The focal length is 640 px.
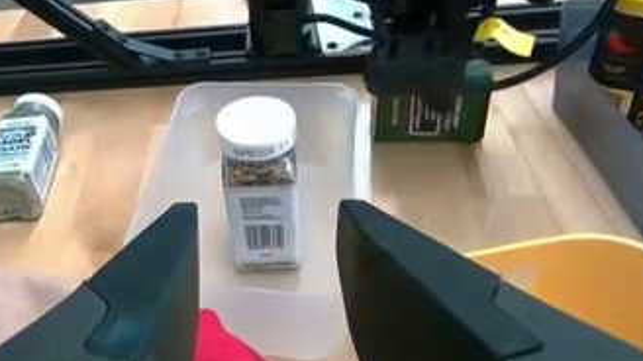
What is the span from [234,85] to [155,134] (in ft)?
0.268

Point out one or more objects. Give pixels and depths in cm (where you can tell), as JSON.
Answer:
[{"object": "dark green pepper tin", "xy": [428, 101]}, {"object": "silver-capped jar", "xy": [255, 179], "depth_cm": 35.6}]

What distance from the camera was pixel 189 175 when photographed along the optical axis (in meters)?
0.486

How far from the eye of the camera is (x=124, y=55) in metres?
0.564

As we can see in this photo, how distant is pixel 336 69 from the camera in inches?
22.98

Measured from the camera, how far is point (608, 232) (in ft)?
1.469

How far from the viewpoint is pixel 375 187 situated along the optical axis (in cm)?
47.8

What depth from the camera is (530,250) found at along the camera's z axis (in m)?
0.329

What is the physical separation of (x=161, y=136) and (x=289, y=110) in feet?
0.646

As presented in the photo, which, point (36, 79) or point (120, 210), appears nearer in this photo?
point (120, 210)

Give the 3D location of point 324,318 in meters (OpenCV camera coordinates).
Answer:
(0.000, 0.081, 0.389)

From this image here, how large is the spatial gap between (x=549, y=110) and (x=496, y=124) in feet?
0.150

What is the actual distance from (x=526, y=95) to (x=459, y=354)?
0.517 metres

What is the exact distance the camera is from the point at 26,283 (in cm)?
39.9

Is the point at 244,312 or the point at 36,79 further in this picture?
the point at 36,79

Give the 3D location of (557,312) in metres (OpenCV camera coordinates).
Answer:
(0.024, 0.014, 0.075)

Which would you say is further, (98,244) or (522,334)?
(98,244)

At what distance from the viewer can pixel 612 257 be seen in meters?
0.332
